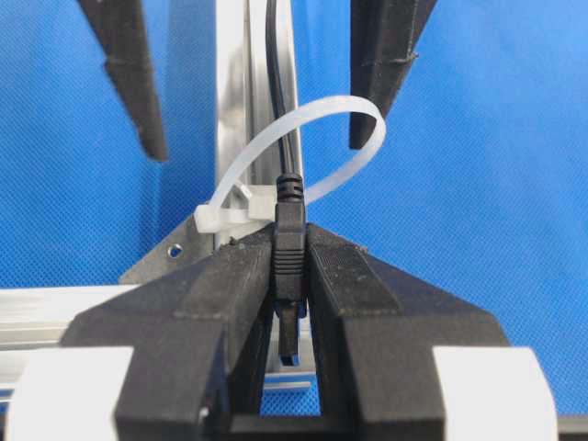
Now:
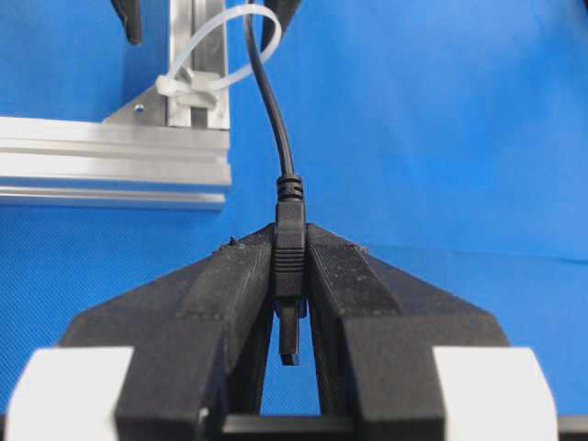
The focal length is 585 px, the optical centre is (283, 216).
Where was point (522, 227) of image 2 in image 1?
out of view
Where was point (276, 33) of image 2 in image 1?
[377, 129]
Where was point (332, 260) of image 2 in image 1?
on the gripper
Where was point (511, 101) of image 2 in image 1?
out of view
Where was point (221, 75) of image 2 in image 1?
hidden
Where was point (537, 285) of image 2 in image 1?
out of view
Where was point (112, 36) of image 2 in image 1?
hidden
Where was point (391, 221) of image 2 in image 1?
[575, 386]
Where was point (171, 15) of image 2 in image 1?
[219, 97]
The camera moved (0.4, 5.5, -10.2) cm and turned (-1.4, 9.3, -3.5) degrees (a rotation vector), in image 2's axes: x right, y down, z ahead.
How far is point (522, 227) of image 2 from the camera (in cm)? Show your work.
Match in image 1: out of view, so can't triangulate
Estimated depth ≈ 33.4 cm
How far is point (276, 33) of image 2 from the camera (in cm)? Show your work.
Match in image 1: (377, 129)
Lens distortion: small
Corrected for the turn = (377, 129) rotated by (1.4, -9.3, 3.5) degrees = (287, 119)
Disparity in y = 119 - 33 = 86 px
Pixels from centre = 119 - 216 = -97 px
Depth = (focal length · move down - pixels from centre · move ahead) / disparity = (585 · 5.5 - (-97) · (-10.2)) / 86 = (3217.5 - 989.4) / 86 = 2228.1 / 86 = 25.9 cm
